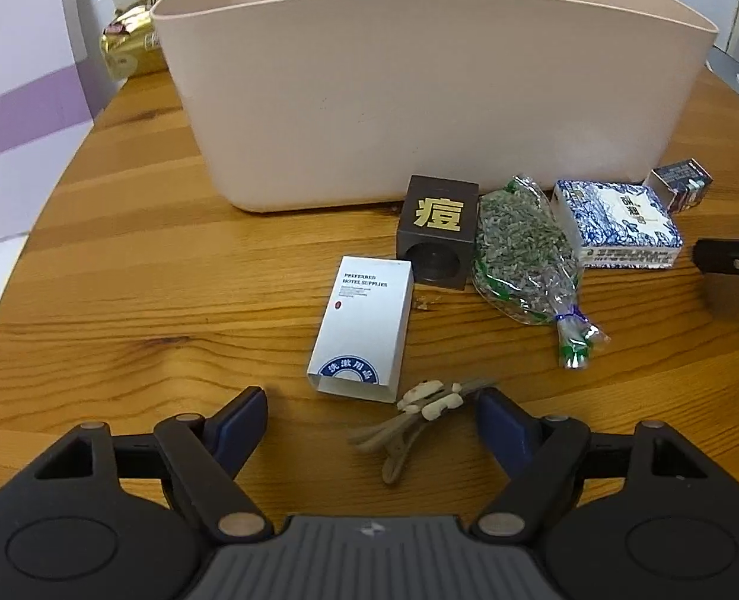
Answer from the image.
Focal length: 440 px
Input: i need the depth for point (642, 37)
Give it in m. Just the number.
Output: 0.143
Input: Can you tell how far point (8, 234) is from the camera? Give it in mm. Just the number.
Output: 609
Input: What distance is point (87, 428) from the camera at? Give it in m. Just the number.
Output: 0.086
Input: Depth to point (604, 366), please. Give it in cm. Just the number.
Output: 17.1
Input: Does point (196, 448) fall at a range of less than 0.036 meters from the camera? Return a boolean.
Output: False
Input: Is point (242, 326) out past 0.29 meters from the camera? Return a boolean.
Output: False
